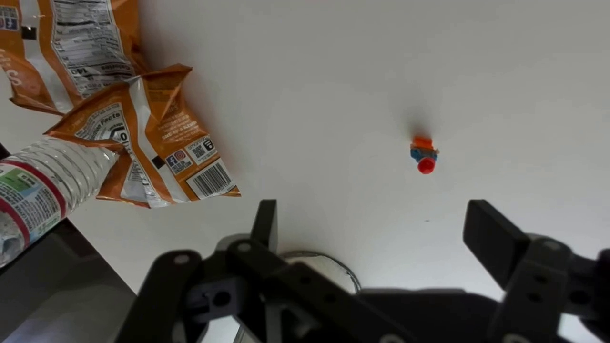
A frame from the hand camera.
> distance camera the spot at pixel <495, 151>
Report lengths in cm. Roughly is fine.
roughly 31 cm
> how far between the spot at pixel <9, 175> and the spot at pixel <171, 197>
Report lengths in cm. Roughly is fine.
roughly 12 cm
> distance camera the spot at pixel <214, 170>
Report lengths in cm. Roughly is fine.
roughly 34 cm
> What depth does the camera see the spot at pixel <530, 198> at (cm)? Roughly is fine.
roughly 32 cm
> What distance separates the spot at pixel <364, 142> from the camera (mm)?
roughly 324 mm
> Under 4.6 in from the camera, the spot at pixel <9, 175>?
no
